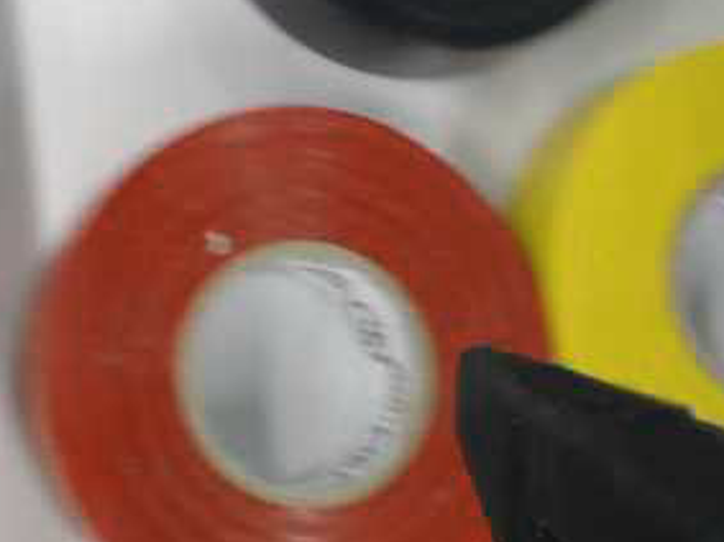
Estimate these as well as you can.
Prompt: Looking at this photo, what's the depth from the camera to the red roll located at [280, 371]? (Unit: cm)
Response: 24.2 cm

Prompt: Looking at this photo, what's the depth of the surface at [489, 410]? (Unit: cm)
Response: 14.9 cm

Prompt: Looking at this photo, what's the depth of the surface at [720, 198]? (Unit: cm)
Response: 27.3 cm

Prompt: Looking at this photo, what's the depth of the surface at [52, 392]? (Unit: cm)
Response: 21.6 cm

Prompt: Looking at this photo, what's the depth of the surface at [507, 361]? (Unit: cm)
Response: 14.6 cm

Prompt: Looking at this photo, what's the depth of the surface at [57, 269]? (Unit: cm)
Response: 21.9 cm

